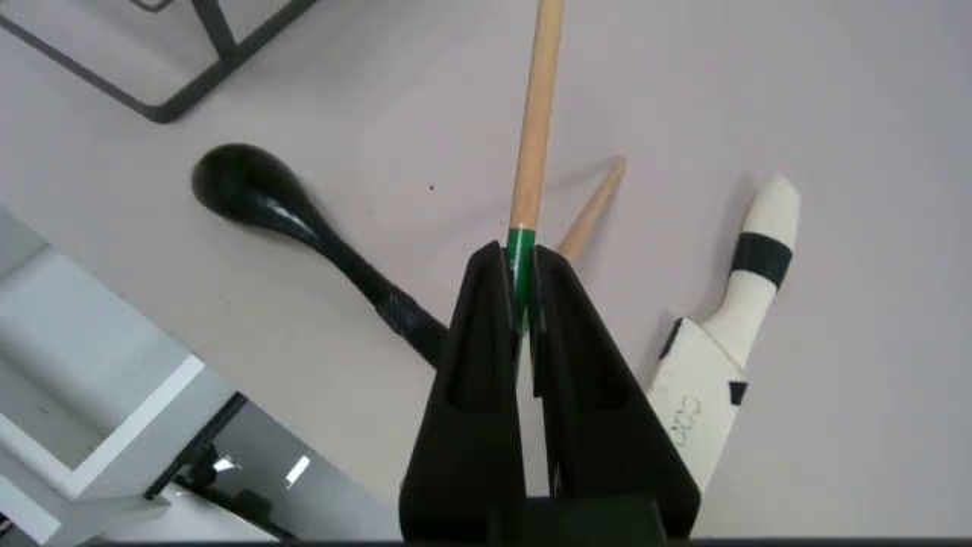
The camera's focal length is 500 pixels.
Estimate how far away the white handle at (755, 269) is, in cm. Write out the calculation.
Physical span ~ 2.8 cm
Endpoints: (734, 260), (780, 280)
Apparent span = sqrt((780 - 734)**2 + (280 - 260)**2) = 50 px
Distance = focal length * physical span / apparent span = 500 * 2.8 / 50 = 28.0 cm
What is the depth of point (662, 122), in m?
0.334
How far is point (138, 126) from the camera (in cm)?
25.7
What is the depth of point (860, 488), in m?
0.269
